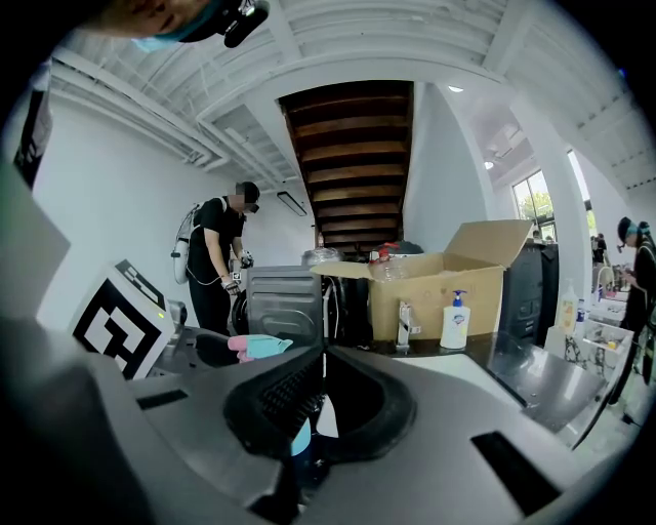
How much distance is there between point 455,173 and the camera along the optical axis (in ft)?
2.68

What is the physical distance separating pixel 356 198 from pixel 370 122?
0.90 meters

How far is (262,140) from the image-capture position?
1.56 m

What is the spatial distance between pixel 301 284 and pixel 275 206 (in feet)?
9.15

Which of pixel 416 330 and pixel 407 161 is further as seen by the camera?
pixel 407 161

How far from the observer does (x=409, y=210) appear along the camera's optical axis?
179.5 cm

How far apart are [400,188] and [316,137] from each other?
1.17 m

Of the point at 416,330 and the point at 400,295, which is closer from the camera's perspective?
the point at 416,330

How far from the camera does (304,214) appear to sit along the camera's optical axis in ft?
11.22

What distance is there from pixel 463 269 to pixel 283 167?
251.0 centimetres

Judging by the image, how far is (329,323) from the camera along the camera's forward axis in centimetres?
81.7

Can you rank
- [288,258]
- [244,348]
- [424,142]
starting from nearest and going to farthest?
[244,348]
[424,142]
[288,258]

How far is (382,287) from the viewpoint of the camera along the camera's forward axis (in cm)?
52.4

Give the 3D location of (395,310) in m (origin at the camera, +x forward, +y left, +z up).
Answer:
(0.514, -0.237, -0.163)

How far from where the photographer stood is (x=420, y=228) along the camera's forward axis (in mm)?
1519

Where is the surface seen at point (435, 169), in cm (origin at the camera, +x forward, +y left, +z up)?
(107.2, -93.4, 82.9)

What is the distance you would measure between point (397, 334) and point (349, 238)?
6.661 feet

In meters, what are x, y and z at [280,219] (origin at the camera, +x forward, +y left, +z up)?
(3.234, 1.054, 0.972)

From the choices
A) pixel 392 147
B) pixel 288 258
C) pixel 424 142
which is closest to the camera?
pixel 424 142

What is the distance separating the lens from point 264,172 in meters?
1.92

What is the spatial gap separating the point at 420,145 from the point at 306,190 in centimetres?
139.3

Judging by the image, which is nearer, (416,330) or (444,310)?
(416,330)

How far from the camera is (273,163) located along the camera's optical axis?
1.98 metres
